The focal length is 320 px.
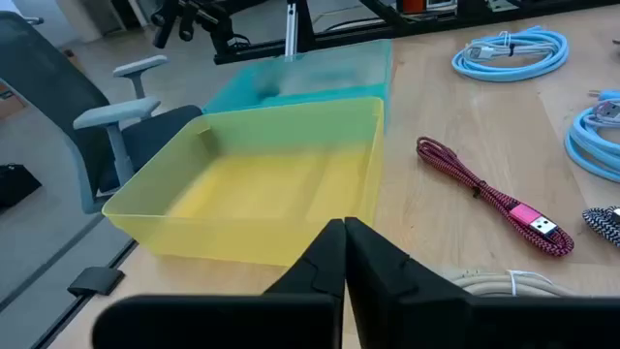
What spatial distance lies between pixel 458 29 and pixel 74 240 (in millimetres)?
2050

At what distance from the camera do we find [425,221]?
277 millimetres

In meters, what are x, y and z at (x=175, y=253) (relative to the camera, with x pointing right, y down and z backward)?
(-0.137, 0.078, -0.316)

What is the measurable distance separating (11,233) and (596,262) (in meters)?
2.713

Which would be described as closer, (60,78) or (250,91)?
(250,91)

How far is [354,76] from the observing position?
21.12 inches

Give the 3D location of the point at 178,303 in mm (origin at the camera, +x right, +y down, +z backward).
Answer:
(-15, 14, -35)

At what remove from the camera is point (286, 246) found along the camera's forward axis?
252mm

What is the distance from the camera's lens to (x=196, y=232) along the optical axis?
0.271 metres

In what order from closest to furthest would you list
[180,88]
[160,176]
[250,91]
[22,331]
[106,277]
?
[106,277]
[160,176]
[250,91]
[22,331]
[180,88]

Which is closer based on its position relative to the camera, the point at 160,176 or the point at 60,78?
the point at 160,176

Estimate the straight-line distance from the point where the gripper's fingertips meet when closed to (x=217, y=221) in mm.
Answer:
167

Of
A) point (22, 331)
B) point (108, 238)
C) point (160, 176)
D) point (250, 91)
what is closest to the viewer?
point (160, 176)

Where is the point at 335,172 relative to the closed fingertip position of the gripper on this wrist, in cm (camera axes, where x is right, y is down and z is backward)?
(1.8, -2.4, -25.6)

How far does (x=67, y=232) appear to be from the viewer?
1802 millimetres

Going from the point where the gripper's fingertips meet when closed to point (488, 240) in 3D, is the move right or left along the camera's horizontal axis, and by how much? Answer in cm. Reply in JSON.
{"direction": "right", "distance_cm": 13.0}

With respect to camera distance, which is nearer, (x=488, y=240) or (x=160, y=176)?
(x=488, y=240)

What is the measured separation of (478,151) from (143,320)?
357 millimetres

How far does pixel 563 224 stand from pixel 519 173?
0.218ft

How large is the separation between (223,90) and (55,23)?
6.399 meters

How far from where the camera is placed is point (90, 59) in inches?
198.94

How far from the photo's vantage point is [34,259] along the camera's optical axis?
1676mm

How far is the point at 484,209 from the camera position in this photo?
269 mm

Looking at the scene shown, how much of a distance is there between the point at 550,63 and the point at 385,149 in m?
0.262

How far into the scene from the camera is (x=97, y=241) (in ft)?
5.479

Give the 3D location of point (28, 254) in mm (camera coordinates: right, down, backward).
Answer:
(-1570, 432, -1723)

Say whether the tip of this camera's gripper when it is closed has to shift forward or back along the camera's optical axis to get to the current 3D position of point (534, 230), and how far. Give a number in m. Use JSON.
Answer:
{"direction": "forward", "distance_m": 0.117}
